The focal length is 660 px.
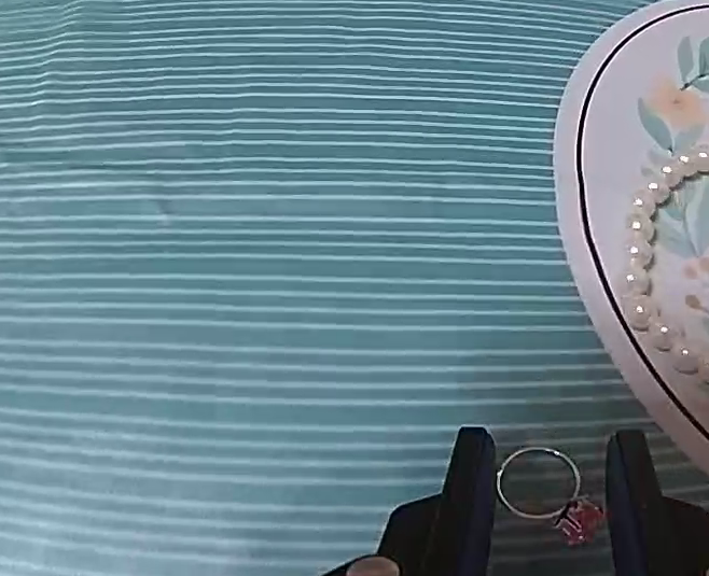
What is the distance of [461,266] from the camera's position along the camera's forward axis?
150 mm

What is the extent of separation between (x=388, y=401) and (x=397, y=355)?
0.010 meters

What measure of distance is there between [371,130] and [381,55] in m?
0.028

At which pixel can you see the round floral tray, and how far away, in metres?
(597, 173), 0.161 metres

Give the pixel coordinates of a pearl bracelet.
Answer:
[651, 243]

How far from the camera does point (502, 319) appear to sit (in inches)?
5.67

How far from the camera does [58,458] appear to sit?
13.3 centimetres

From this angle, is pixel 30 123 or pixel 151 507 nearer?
pixel 151 507

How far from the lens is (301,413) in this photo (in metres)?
0.137

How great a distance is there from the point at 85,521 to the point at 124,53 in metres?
0.131

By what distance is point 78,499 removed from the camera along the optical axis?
0.425 ft

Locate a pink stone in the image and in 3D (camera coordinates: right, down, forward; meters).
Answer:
(543, 491), at (0.037, 0.042, 0.127)

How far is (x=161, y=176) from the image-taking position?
164 millimetres

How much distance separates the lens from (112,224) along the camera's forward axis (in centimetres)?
15.9

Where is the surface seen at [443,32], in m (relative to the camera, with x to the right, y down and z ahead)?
(0.023, -0.075, 0.185)

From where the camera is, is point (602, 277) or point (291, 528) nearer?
point (291, 528)

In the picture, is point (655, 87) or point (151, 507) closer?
point (151, 507)

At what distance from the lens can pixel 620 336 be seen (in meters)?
0.141

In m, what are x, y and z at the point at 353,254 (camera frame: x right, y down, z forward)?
(0.000, -0.008, 0.153)

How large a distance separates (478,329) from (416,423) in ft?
0.083
